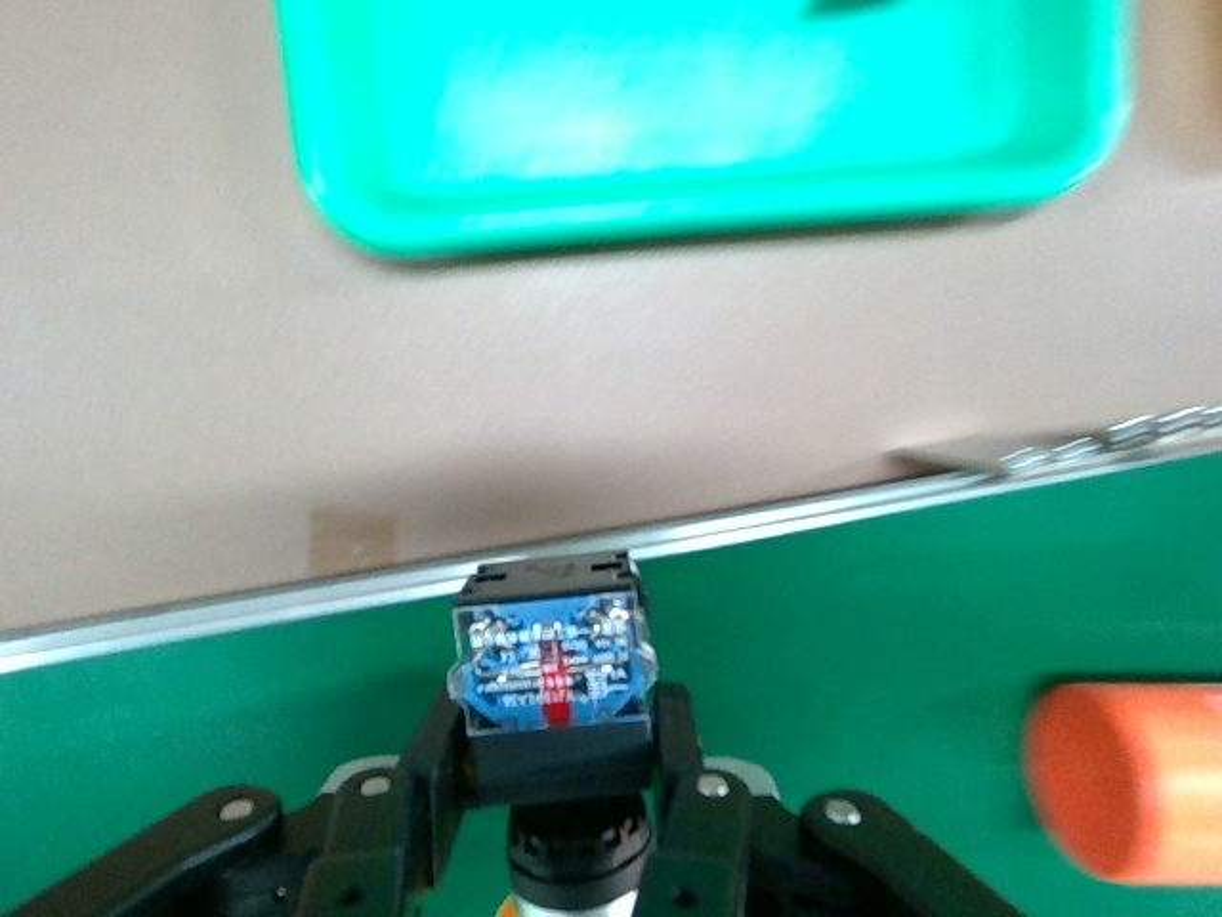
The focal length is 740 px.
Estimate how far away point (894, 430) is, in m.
0.259
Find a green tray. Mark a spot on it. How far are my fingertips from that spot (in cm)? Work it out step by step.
Where the fingertips would meet: at (567, 730), depth ≈ 16.4 cm
Green tray: at (464, 125), depth ≈ 23.5 cm
Ahead = object depth - fingertip depth = 23.5 - 16.4 = 7.1 cm
Right of the fingertips ≈ -3.8 cm
Down from the fingertips ≈ -16.7 cm
Distance = √(ahead² + right² + down²) = √(7.1² + (-3.8)² + (-16.7)²) = 18.5 cm
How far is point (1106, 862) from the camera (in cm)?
19.0
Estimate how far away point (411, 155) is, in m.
0.235
